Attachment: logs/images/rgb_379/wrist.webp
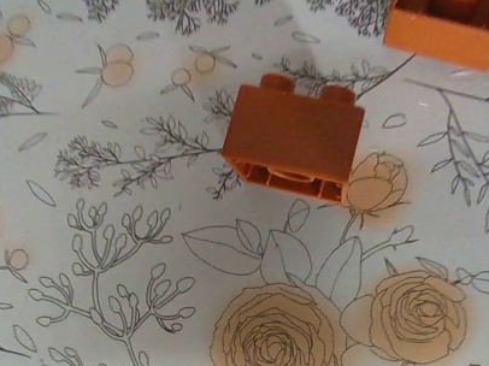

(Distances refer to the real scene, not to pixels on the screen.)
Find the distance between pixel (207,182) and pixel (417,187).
6.3 cm
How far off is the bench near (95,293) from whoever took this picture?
14.8 cm
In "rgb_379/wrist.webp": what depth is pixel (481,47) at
12.4 cm
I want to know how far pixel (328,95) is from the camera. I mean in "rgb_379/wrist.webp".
11.8 cm
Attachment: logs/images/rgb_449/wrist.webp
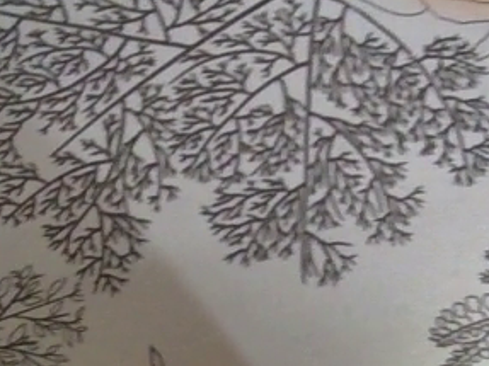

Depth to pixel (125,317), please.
9.7 cm
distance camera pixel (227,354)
9.7 cm
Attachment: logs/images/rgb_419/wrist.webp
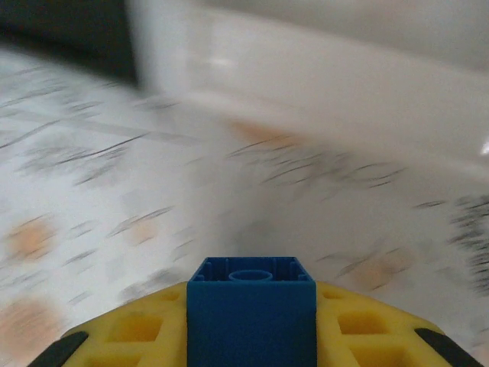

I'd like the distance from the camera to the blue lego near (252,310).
6.7 cm
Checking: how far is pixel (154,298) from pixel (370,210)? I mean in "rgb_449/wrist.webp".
3.5 cm
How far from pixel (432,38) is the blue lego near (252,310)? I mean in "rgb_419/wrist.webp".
11.7 cm
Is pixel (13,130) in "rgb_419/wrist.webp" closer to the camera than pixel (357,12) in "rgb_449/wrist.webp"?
no
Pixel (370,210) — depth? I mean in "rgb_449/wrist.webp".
10.0 cm
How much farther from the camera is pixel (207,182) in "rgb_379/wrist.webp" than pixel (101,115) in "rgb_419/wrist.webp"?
2.4 cm
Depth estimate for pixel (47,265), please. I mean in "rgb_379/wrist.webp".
15.3 cm
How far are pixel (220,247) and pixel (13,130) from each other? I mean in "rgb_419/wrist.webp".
10.4 cm
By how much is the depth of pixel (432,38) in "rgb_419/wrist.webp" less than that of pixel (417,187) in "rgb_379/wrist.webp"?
2.5 cm
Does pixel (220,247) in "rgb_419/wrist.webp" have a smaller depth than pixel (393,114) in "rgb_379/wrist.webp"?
yes
